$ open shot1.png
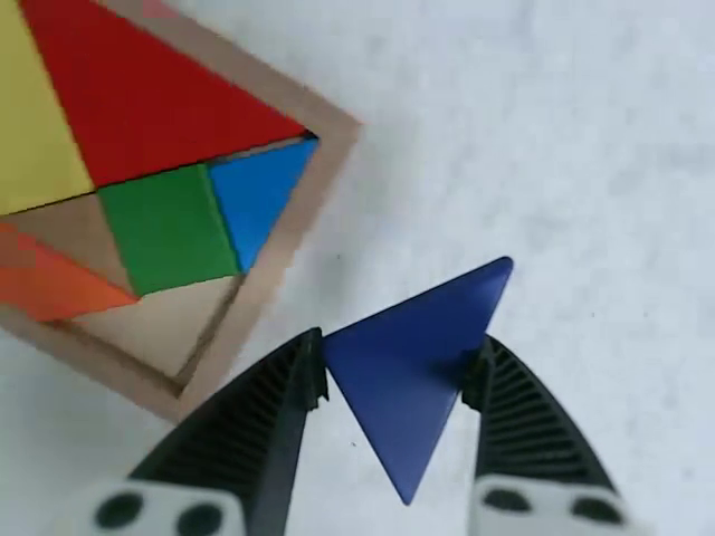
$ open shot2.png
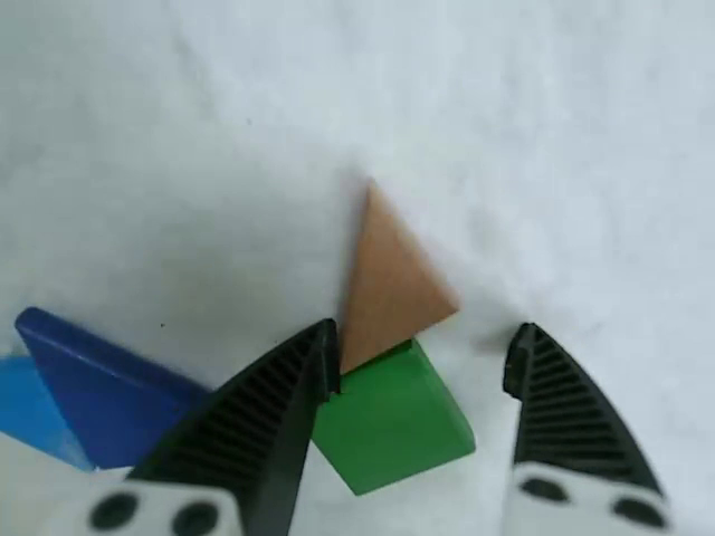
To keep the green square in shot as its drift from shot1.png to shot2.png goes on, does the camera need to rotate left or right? right
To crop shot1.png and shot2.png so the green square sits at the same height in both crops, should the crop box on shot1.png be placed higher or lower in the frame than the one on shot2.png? higher
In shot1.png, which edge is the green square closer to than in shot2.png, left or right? left
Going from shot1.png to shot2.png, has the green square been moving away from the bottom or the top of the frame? the top
